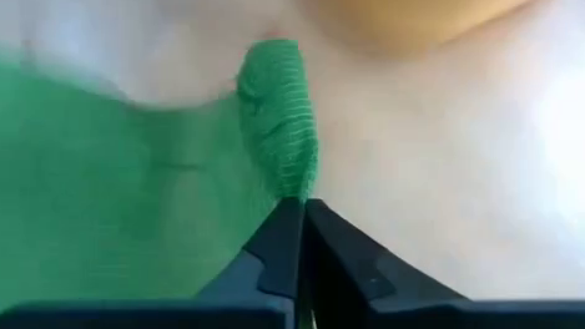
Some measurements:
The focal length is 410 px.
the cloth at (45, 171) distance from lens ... 14.8 cm.
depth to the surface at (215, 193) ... 15.6 cm.
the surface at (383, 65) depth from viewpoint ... 18.6 cm.
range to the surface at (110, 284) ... 14.0 cm.
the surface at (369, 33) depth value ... 18.8 cm.
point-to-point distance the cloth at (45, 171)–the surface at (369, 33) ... 15.0 cm.
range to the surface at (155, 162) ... 15.5 cm.
